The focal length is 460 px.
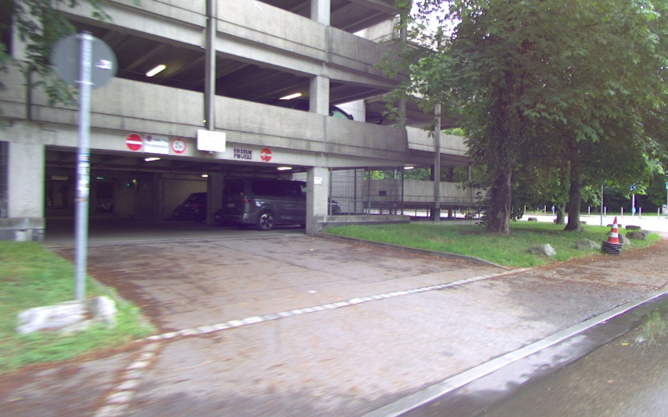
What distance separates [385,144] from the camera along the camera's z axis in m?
16.6

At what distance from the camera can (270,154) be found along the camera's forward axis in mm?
13600

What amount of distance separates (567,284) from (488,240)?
442cm

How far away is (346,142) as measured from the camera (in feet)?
50.3

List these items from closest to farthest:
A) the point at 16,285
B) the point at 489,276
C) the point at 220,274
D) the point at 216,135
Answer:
1. the point at 16,285
2. the point at 220,274
3. the point at 489,276
4. the point at 216,135

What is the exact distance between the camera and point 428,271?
869 cm

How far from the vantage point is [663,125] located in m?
15.6

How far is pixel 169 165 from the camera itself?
63.0 feet

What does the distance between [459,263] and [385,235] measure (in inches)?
136

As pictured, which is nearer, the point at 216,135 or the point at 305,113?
the point at 216,135

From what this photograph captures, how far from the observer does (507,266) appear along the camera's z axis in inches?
380

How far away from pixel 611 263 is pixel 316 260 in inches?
271

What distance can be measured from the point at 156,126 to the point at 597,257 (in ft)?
37.7

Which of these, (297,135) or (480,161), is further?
(480,161)

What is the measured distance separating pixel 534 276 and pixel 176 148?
8.87 metres

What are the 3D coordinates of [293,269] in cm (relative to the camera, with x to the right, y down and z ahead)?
(-74, 108, 838)

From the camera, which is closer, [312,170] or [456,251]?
[456,251]

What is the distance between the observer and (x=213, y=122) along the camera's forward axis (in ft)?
39.9

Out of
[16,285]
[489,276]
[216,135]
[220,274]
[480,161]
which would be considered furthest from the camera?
[480,161]

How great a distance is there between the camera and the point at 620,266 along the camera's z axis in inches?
398

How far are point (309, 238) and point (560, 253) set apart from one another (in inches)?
263

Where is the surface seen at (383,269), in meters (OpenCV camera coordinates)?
(0.95, 1.11, 8.73)

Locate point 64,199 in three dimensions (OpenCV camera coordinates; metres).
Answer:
(-26.60, -0.84, 45.72)
